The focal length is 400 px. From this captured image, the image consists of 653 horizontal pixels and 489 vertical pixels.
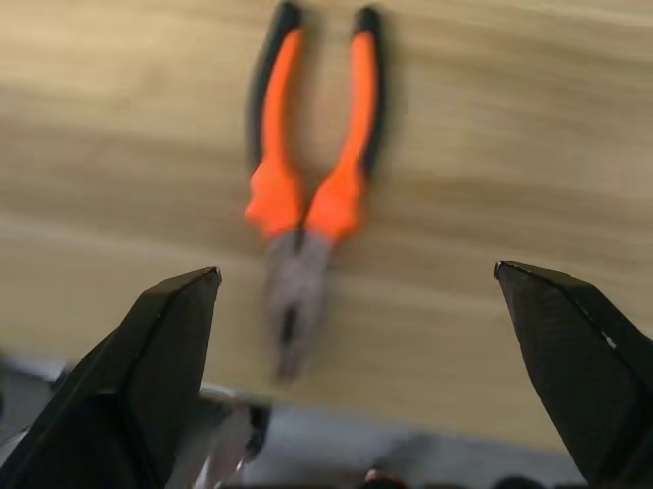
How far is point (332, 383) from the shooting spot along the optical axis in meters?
0.16

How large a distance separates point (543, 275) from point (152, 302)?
79 millimetres

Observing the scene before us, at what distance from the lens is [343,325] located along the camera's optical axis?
0.527ft

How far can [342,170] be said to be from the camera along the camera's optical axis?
154mm

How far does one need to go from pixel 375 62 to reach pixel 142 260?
12.4 centimetres

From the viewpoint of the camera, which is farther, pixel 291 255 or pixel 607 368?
pixel 291 255

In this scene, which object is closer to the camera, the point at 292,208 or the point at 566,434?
the point at 566,434

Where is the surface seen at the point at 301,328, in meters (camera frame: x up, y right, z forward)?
(-0.031, -0.007, 0.147)

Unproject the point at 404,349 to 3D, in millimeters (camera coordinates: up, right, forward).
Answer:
(-42, 33, 160)

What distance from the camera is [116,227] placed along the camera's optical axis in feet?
0.54

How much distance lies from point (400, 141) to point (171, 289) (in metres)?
0.12

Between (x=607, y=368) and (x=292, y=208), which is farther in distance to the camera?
(x=292, y=208)

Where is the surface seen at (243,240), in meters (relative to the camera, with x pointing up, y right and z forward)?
(0.001, -0.032, 0.165)

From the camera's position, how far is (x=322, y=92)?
0.548 feet

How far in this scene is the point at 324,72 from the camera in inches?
6.61

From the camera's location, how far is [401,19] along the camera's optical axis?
0.17 metres

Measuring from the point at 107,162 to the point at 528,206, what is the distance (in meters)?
0.18

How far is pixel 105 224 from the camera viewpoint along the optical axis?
16.6cm

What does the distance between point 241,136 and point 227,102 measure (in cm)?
1.6

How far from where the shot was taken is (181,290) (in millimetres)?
81

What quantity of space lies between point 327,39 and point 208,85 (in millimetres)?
54
